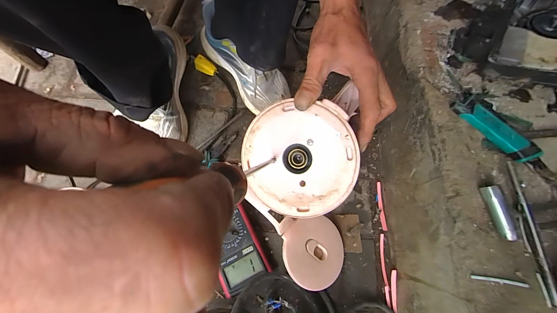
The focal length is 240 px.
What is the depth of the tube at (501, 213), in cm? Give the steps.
Endpoints: (489, 186), (512, 241)
True span ≈ 7.6 cm
Span in pixels = √((512 − 489)² + (241 − 186)²) = 60 px
Distance from the camera = focal length × true span / span in pixels = 240 × 7.6 / 60 = 30.4 cm
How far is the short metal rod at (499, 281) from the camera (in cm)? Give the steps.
Endpoints: (469, 275), (529, 285)
True span ≈ 7.0 cm
Span in pixels = √((529 − 469)² + (285 − 275)²) = 61 px
Distance from the camera = focal length × true span / span in pixels = 240 × 7.0 / 61 = 27.5 cm
